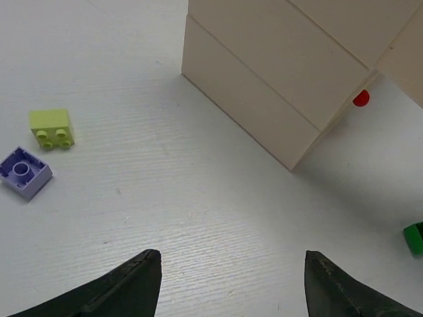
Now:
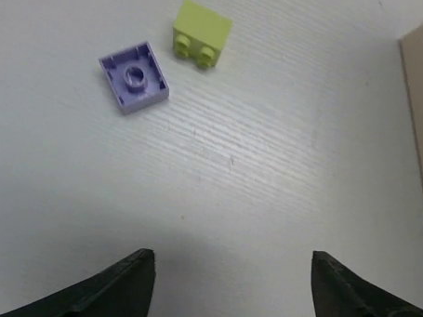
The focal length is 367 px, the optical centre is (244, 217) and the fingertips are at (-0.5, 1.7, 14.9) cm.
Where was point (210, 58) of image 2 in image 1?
[65, 135]
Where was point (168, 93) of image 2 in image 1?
[51, 170]
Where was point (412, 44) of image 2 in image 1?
[188, 69]
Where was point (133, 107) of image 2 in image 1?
[30, 189]
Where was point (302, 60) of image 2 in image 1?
[128, 113]
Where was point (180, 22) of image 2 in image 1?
[33, 123]
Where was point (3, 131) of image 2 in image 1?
out of view
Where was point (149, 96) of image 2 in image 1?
[37, 175]
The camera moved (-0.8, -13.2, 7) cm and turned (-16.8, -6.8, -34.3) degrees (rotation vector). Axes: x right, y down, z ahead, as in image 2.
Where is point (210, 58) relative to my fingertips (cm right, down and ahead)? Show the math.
Same point in image 1: (65, 135)
Lens distortion: small
Without the rotation = (65, 135) rotated by (16.8, 6.8, 34.3) degrees = (209, -66)
Disparity in y = -66 - 58 = -124 px
Pixels from centre = -66 - 217 = -283 px
Depth = (focal length × move down - pixels from centre × move ahead) / disparity = (367 × (-13.2) - (-283) × 7) / (-124) = (-4844.4 - (-1981)) / (-124) = -2863.4 / (-124) = 23.1 cm
Right of the camera = (x - centre x) × depth / focal length = (210 - 244) × 23.1 / 367 = -2.1 cm
Down from the camera = (y - centre y) × depth / focal length = (58 - 217) × 23.1 / 367 = -10.0 cm
From the fingertips = (right, down, depth) - fingertips = (-2.1, -10.0, 23.1) - (-0.5, 1.7, 14.9) = (-1.6, -11.7, 8.2) cm
If I closed now, would that point be between the fingertips? no
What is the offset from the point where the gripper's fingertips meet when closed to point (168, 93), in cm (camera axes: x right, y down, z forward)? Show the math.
Same point in image 1: (51, 170)
Lens distortion: small
Without the rotation = (51, 170) rotated by (16.8, 6.8, 34.3) degrees = (177, -36)
Disparity in y = -36 - 93 = -129 px
Pixels from centre = -36 - 217 = -253 px
Depth = (focal length × move down - pixels from centre × move ahead) / disparity = (367 × (-13.2) - (-253) × 7) / (-129) = (-4844.4 - (-1771)) / (-129) = -3073.4 / (-129) = 23.8 cm
Right of the camera = (x - centre x) × depth / focal length = (168 - 244) × 23.8 / 367 = -4.9 cm
Down from the camera = (y - centre y) × depth / focal length = (93 - 217) × 23.8 / 367 = -8.0 cm
From the fingertips = (right, down, depth) - fingertips = (-4.9, -8.0, 23.8) - (-0.5, 1.7, 14.9) = (-4.4, -9.7, 8.9) cm
If I closed now, would that point be between the fingertips? no
